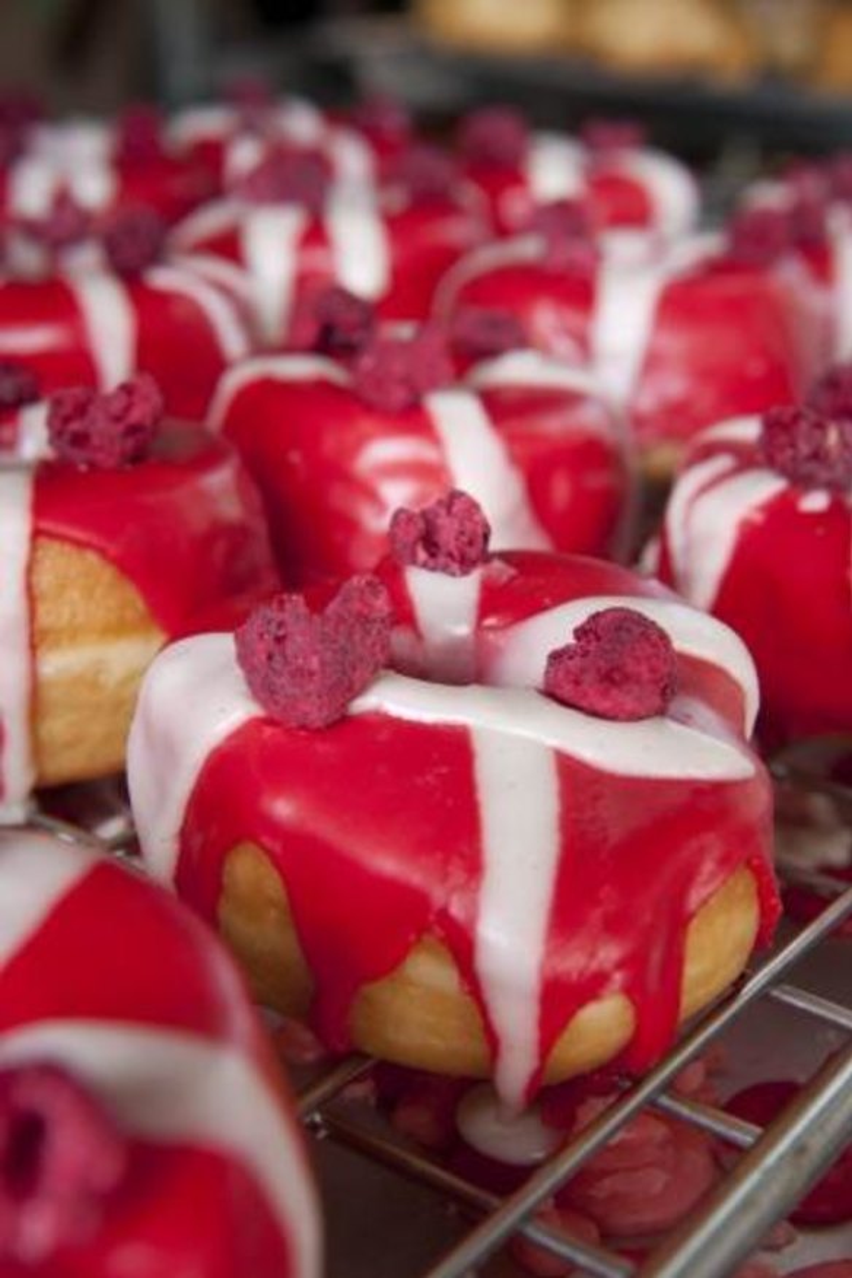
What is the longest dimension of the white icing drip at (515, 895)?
49 mm
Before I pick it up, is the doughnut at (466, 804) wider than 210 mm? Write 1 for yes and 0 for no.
0
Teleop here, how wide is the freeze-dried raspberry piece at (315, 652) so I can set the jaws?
22 mm
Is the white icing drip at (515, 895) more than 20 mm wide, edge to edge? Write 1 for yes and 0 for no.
0
